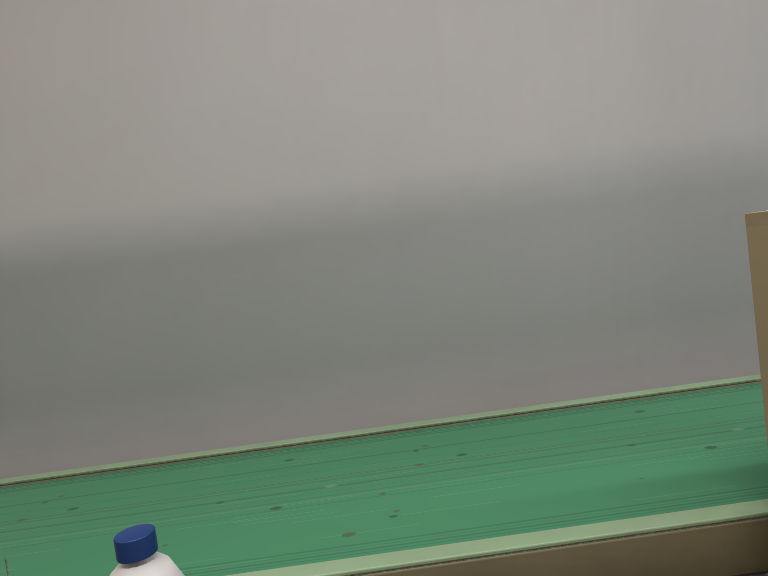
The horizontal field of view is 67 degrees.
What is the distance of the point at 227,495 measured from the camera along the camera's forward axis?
2.286 feet

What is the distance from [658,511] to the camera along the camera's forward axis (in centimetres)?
52.1

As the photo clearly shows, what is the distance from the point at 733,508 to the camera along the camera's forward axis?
497 millimetres

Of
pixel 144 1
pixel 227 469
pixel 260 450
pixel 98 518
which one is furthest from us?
pixel 144 1

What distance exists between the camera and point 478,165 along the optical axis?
3.185 feet

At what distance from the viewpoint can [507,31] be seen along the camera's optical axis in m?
0.96

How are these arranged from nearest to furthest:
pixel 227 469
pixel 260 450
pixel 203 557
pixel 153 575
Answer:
1. pixel 153 575
2. pixel 203 557
3. pixel 227 469
4. pixel 260 450

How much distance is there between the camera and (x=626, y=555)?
1.586ft

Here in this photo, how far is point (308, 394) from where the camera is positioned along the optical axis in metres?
0.98

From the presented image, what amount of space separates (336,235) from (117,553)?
2.120 feet

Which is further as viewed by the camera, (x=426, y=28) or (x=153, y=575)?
(x=426, y=28)

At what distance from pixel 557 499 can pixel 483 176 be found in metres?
0.56

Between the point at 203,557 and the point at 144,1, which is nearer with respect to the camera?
the point at 203,557

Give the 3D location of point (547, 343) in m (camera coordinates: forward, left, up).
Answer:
(0.989, -0.278, -0.094)

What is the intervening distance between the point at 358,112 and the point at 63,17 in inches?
19.73

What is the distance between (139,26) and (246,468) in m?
0.72

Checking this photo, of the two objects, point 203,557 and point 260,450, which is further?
point 260,450

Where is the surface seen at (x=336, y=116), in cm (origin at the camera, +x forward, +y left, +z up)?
(96.1, 7.9, 28.4)

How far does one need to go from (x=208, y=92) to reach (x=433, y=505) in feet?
2.41

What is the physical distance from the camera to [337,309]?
0.98 metres

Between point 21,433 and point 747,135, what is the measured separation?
1.32 meters

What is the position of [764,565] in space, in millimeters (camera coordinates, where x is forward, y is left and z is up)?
(487, -319, -232)

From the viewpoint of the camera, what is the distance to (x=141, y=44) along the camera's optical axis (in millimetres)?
948
